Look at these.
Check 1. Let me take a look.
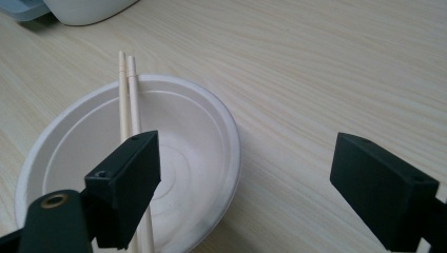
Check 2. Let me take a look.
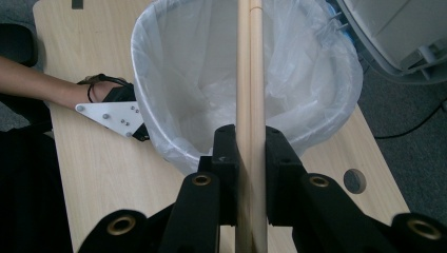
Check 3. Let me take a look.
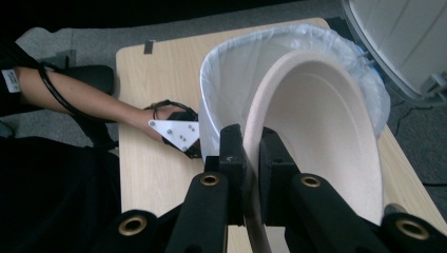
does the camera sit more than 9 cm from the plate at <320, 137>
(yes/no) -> Yes
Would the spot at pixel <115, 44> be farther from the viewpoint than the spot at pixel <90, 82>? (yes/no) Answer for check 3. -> Yes
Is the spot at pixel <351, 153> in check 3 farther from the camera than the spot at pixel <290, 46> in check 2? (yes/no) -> No
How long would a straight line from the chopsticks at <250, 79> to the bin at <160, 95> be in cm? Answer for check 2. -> 13.9 cm
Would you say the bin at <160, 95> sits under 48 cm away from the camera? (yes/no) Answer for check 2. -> Yes
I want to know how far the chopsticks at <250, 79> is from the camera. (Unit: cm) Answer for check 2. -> 10.3 cm
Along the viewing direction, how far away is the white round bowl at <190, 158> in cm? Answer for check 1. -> 18.3 cm
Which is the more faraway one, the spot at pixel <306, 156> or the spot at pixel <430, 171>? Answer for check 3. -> The spot at pixel <430, 171>
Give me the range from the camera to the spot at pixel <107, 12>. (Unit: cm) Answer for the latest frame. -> 123.7 cm
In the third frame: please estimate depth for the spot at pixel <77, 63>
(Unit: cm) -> 140.8 cm
